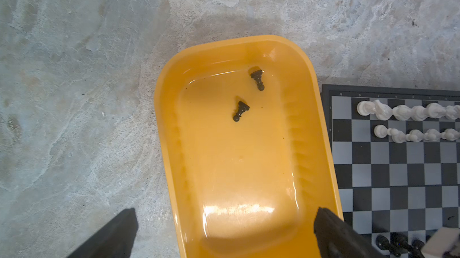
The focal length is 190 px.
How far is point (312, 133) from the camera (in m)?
0.21
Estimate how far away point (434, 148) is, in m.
0.27
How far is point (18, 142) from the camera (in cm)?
21.7
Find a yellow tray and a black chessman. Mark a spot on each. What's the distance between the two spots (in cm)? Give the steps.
Yellow tray: pixel (251, 175), depth ≈ 25.0 cm
Black chessman: pixel (384, 245), depth ≈ 24.6 cm
Gap across the image ≈ 19.1 cm
Depth gap = 25.0 - 24.6 = 0.4 cm
Total distance = √(gap across the image² + depth gap²) = √(19.1² + 0.4²) = 19.1 cm
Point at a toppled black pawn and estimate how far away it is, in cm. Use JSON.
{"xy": [243, 108], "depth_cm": 24.4}
